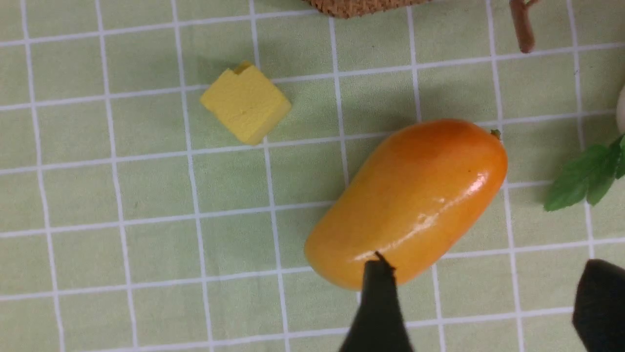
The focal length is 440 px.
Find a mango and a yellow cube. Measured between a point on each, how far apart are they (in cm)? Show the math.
Mango: pixel (405, 201), depth ≈ 22.1 cm
Yellow cube: pixel (246, 102), depth ≈ 24.2 cm
Difference in the image plane ≈ 9.9 cm
Depth difference = 24.2 - 22.1 = 2.1 cm
Total distance = sqrt(difference in the image plane^2 + depth difference^2) = sqrt(9.9^2 + 2.1^2) = 10.1 cm
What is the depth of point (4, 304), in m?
0.285
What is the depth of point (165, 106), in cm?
28.3
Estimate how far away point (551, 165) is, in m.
0.273
